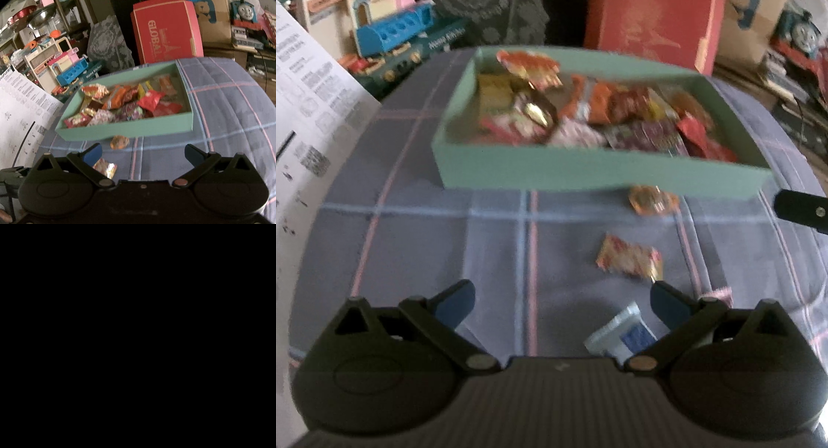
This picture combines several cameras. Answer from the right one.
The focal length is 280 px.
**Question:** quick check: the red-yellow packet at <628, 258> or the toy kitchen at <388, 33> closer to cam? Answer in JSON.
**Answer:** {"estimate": "red-yellow packet"}

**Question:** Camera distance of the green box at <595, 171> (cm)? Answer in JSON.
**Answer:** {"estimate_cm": 25.4}

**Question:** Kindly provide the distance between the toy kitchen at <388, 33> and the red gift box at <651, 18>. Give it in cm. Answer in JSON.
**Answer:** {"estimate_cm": 70.3}

